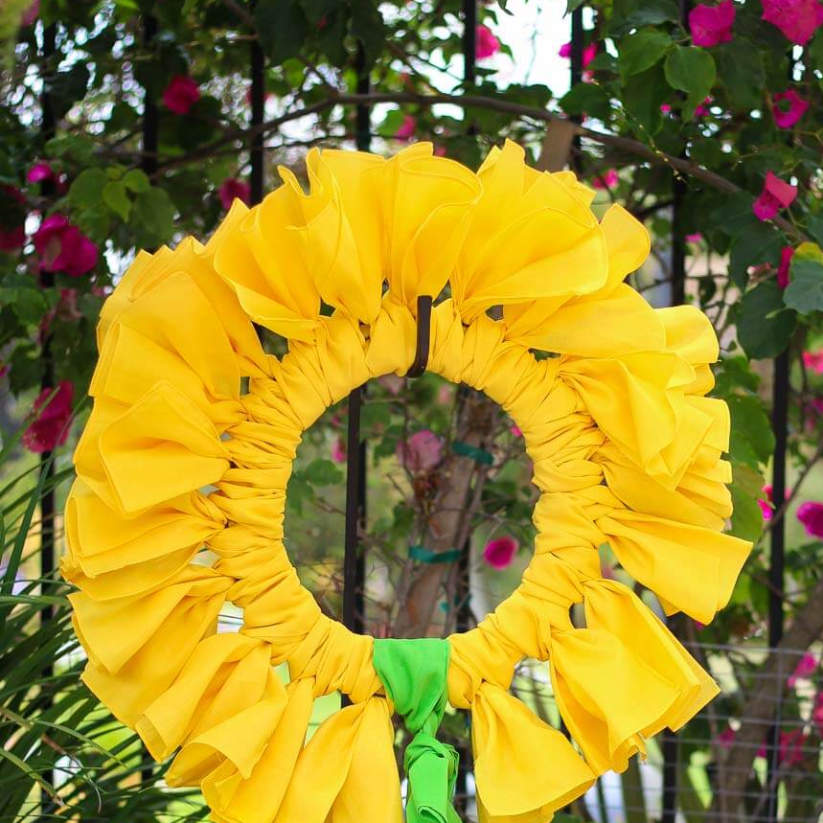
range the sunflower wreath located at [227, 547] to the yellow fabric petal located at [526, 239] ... 29 cm
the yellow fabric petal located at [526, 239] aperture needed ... 10 cm
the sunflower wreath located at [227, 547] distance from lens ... 146 cm
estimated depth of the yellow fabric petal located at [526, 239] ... 146 cm
